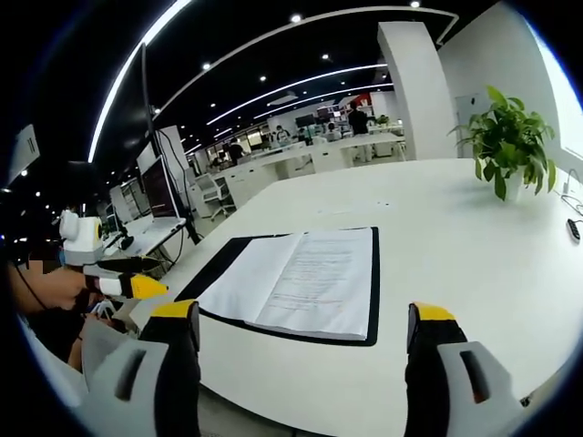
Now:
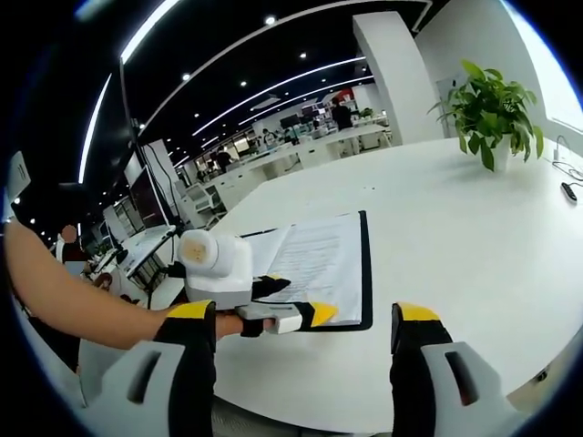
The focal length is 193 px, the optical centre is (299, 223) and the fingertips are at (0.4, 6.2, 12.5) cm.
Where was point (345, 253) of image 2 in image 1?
[356, 269]
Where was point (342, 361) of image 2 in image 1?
[346, 372]
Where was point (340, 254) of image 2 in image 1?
[351, 269]
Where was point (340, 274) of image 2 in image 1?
[350, 289]
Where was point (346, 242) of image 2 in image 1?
[358, 258]
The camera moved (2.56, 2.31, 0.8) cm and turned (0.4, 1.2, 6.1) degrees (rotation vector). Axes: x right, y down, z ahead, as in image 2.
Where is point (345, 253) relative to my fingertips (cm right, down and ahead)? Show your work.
In image 1: (356, 269)
Lens distortion: too large to triangulate
Estimated depth ≈ 34.4 cm
Right of the camera ≈ 8.6 cm
Down from the camera ≈ 5.6 cm
Offset = (right, down, depth) - fingertips = (8.6, 5.6, 34.4) - (0.4, 6.2, 12.5) = (8.2, -0.6, 21.9) cm
Between the fingers? no
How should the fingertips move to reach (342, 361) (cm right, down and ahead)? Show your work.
In image 1: (346, 372)
Lens distortion: too large to triangulate
Estimated depth ≈ 18.2 cm
Right of the camera ≈ 5.1 cm
Down from the camera ≈ 16.5 cm
Offset = (right, down, depth) - fingertips = (5.1, 16.5, 18.2) - (0.4, 6.2, 12.5) = (4.7, 10.3, 5.7) cm
Between the fingers? no
